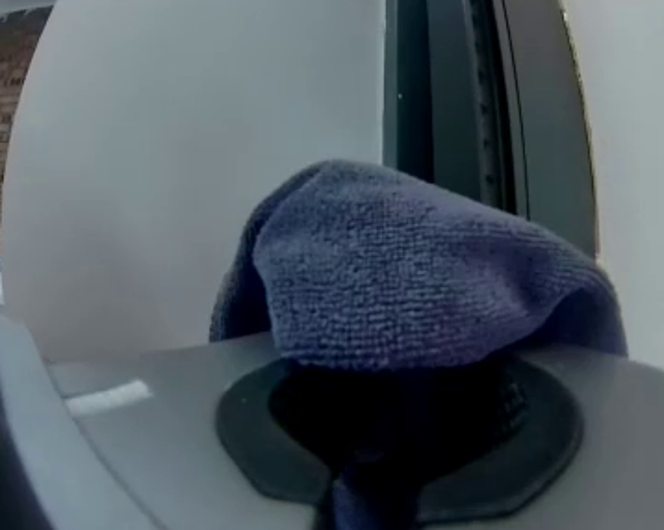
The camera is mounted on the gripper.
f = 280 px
d_depth(the spot at pixel (x=397, y=2), the spot at pixel (x=299, y=212)) ... 0.058 metres
d_depth(the spot at pixel (x=210, y=210), the spot at pixel (x=600, y=36)) ... 0.115 metres
d_depth(the spot at pixel (x=247, y=138), the spot at pixel (x=282, y=199)) ... 0.099 metres
the spot at pixel (x=579, y=0) z distance from camera ... 0.072 metres
